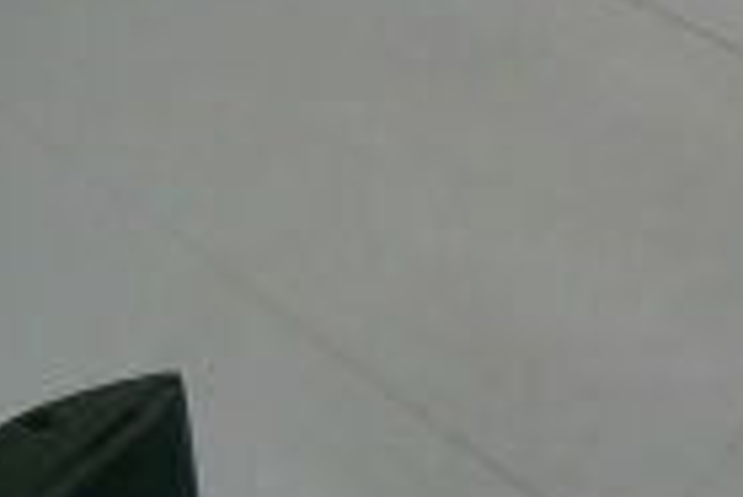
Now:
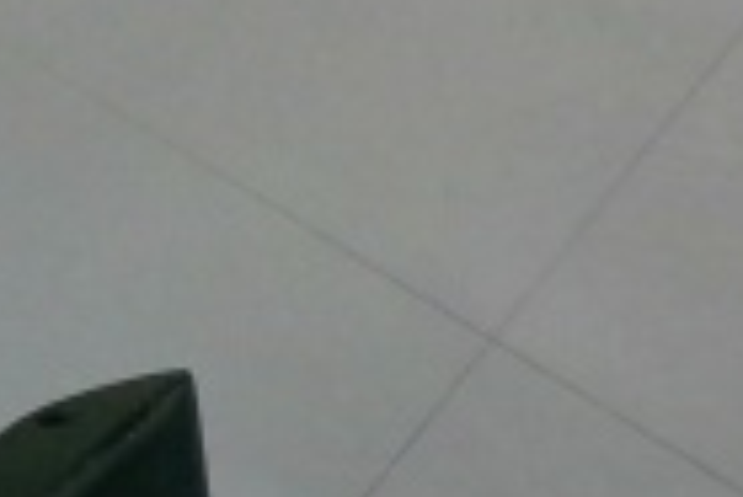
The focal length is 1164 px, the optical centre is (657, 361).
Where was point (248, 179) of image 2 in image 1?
[373, 362]
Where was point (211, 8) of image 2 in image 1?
[337, 167]
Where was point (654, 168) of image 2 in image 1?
out of view
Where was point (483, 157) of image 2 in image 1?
[623, 349]
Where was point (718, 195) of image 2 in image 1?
out of view
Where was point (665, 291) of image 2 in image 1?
out of view
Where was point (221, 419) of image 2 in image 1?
out of view
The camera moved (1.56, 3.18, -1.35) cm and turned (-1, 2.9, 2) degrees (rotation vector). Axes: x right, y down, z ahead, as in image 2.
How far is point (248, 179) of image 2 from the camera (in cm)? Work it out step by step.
In image 1: (373, 362)
Lens distortion: small
With the camera's turn undone = (373, 362) rotated by (1, -2.9, -2) degrees = (310, 353)
Parallax in y = 353 - 179 = 174 px
Pixels from centre = 353 - 361 = -8 px
Depth = (focal length * move down - pixels from centre * move ahead) / parallax = (1164 * 3.18 - (-8) * (-1.35)) / 174 = (3701.52 - 10.8) / 174 = 3690.72 / 174 = 21.2 cm
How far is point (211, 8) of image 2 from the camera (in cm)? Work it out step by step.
In image 1: (337, 167)
Lens distortion: small
With the camera's turn undone = (337, 167) rotated by (1, -2.9, -2) degrees = (265, 155)
Parallax in y = 155 - 8 = 147 px
Pixels from centre = 155 - 361 = -206 px
Depth = (focal length * move down - pixels from centre * move ahead) / parallax = (1164 * 3.18 - (-206) * (-1.35)) / 147 = (3701.52 - 278.1) / 147 = 3423.42 / 147 = 23.3 cm
